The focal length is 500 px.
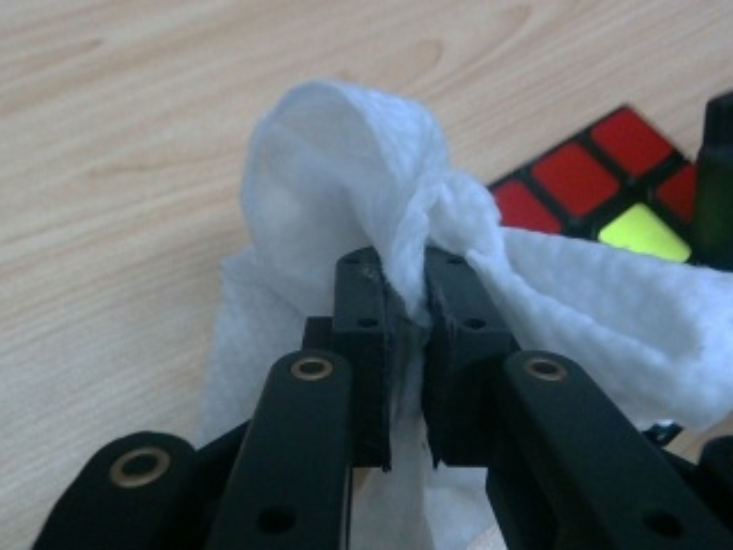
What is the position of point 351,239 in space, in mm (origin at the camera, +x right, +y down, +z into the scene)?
(-3, -7, 94)

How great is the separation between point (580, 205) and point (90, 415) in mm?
128

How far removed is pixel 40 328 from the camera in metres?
0.135

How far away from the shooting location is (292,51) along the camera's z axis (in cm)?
19.1

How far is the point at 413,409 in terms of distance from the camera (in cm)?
8.5

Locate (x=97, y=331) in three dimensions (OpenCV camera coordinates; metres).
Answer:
(-0.075, 0.016, 0.136)

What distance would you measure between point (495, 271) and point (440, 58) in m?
0.140

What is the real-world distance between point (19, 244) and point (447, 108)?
0.150 m

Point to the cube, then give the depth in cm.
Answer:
(603, 189), 10.4 cm

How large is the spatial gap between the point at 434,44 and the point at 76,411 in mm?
180

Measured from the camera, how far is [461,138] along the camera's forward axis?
180 mm

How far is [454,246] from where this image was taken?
90 mm

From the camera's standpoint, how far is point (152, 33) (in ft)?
0.617

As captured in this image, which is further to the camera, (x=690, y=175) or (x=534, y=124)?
(x=534, y=124)

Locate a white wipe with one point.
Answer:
(349, 161)

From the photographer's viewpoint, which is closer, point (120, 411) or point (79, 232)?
point (120, 411)

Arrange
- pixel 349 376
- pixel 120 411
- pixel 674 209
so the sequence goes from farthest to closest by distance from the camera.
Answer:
1. pixel 120 411
2. pixel 674 209
3. pixel 349 376

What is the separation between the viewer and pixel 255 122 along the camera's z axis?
17.4cm

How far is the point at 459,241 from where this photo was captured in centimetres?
9.0
